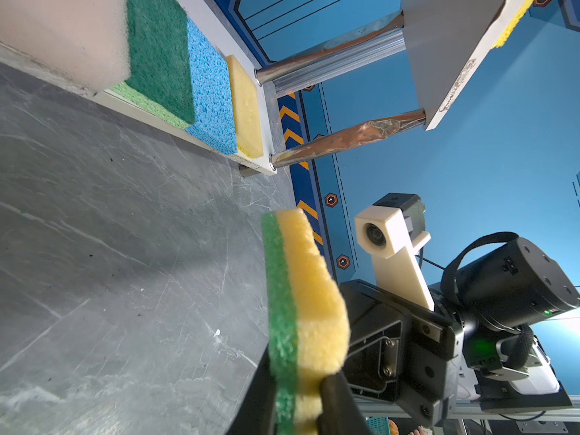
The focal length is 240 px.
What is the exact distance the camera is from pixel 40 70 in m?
0.146

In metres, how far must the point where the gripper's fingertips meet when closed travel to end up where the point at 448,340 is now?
0.131

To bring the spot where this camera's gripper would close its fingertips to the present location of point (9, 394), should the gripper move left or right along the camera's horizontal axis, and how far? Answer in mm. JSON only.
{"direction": "left", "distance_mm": 170}

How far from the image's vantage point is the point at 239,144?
32.0 centimetres

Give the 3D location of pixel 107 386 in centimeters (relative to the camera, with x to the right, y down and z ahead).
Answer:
(-14.6, 12.6, 20.2)

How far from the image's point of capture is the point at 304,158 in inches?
17.33

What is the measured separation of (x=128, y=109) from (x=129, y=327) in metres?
0.176

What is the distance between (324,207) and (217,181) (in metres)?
0.493

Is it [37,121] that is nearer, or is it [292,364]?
[292,364]

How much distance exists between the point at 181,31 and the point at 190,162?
0.484ft

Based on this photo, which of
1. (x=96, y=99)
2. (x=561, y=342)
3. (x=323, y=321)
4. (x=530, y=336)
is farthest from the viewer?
(x=561, y=342)

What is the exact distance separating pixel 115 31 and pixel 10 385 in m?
0.215

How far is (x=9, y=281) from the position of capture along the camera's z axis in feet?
0.528

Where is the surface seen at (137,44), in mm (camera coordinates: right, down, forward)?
(-113, -121, 183)

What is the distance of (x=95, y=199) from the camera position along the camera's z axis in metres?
0.218

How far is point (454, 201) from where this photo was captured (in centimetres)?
70.7

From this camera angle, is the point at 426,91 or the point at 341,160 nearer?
the point at 426,91

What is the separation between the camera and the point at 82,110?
0.728ft

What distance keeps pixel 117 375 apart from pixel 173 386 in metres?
0.065

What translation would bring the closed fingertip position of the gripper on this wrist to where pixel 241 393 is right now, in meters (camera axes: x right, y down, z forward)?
(-0.071, 0.186, 0.261)

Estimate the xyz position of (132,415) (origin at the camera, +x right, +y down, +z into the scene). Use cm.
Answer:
(-13.4, 15.8, 21.6)

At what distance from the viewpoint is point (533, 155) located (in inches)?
25.22

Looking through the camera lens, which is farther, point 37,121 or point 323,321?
point 37,121

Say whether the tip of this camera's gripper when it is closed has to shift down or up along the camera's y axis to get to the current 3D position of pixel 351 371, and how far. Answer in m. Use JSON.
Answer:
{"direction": "down", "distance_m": 0.063}

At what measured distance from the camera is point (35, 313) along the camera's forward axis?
170 mm

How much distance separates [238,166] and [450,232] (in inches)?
25.15

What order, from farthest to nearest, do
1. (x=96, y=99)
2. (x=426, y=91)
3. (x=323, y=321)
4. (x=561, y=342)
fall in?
(x=561, y=342) → (x=426, y=91) → (x=96, y=99) → (x=323, y=321)
